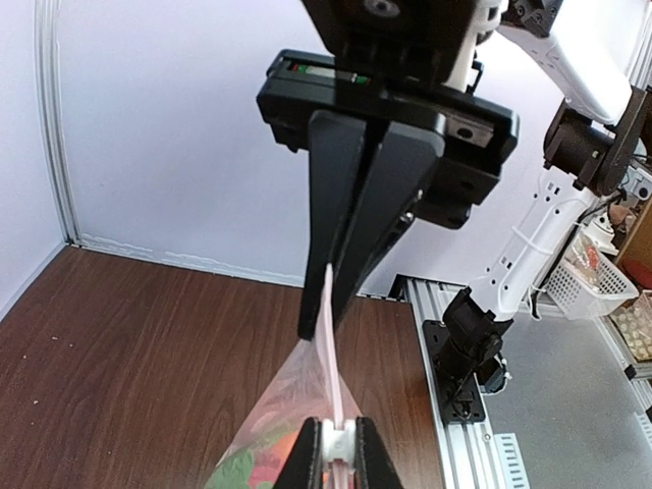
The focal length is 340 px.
Q1. Taking depth into account, what's the distance between pixel (425,431) and pixel (339,189) (millimetres)? Just the number.
A1. 416

Q2. Which is more close to camera, pixel (425,431) or pixel (278,310)?
A2. pixel (425,431)

Q3. Give me the depth of pixel (339,189). Use millimetres. Just the number.
A3. 111

Q4. Which sits further from the lens, pixel (257,325) or pixel (373,254)?
A4. pixel (257,325)

